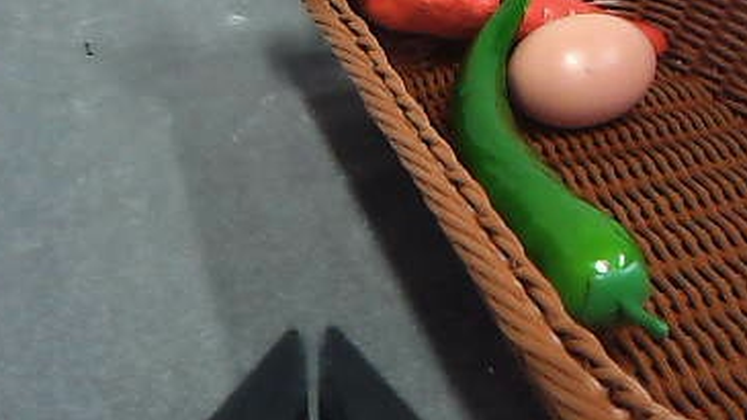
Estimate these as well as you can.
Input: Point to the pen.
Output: pen not visible
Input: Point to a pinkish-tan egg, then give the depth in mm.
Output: <584, 68>, 352 mm
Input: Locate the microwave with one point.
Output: no microwave in view
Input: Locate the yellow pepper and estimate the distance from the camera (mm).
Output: can't see any yellow pepper
